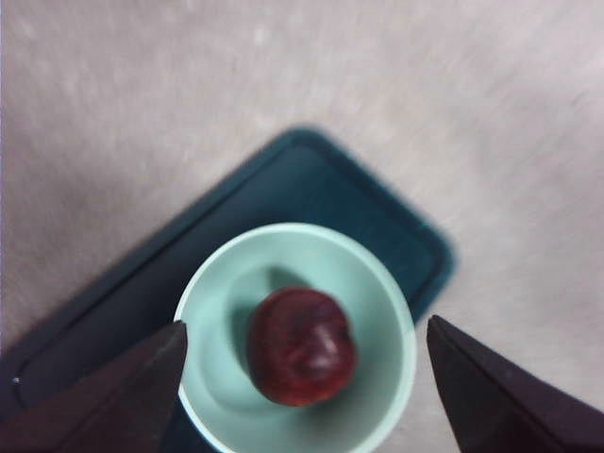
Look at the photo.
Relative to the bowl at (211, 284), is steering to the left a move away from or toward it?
toward
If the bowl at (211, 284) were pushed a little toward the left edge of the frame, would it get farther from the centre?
yes
